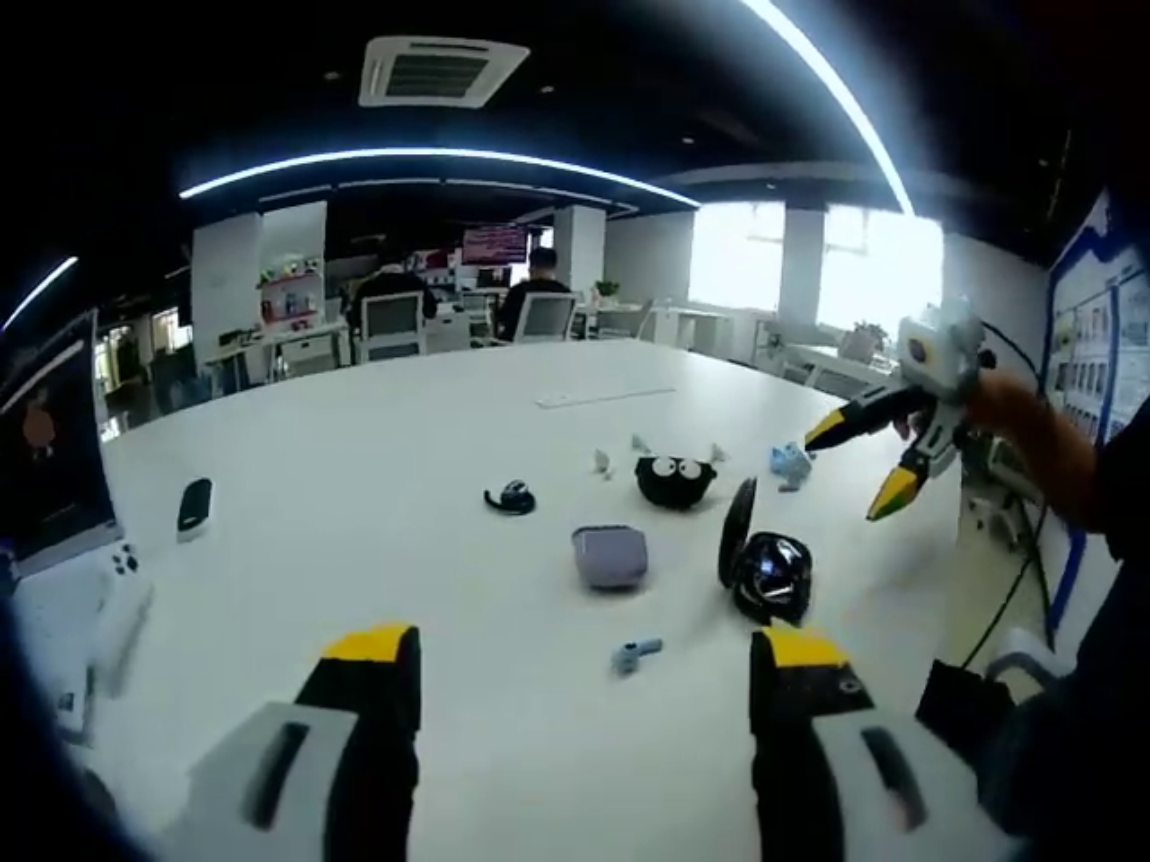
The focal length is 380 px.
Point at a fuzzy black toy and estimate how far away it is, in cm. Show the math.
Location: (674, 480)
Edge pixels: (635, 474), (707, 489)
Size in the image = √((707 - 635)² + (489 - 474)²) = 74 px
Real size ≈ 6.7 cm
Depth = focal length · real size / size in the image = 380 · 6.7 / 74 = 34.4 cm
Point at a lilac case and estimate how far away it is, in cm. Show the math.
Location: (610, 554)
Edge pixels: (575, 558), (647, 558)
Size in the image = 647 - 575 = 72 px
Real size ≈ 4.7 cm
Depth = focal length · real size / size in the image = 380 · 4.7 / 72 = 24.8 cm
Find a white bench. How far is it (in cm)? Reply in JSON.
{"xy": [362, 451], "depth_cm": 41.0}
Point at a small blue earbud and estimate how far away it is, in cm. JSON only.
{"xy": [635, 654], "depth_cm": 18.1}
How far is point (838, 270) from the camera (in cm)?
355.4
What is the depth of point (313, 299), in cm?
274.0
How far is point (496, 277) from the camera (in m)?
3.064
